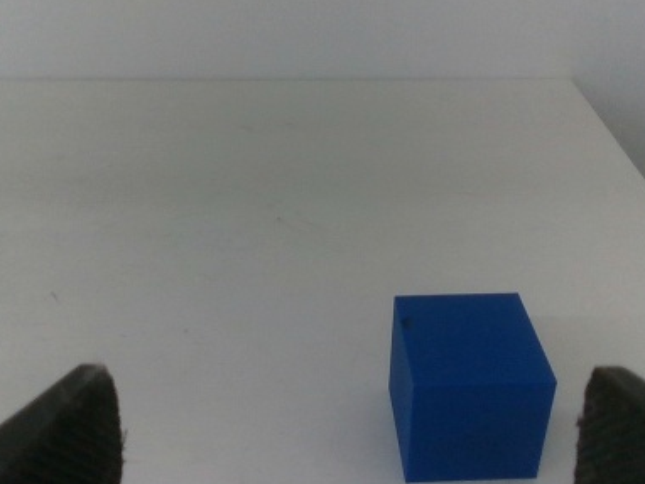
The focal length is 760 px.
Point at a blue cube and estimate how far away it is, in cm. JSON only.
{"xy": [471, 387], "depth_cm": 25.7}
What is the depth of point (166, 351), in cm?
35.0
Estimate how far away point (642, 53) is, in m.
0.628
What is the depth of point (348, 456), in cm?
29.7
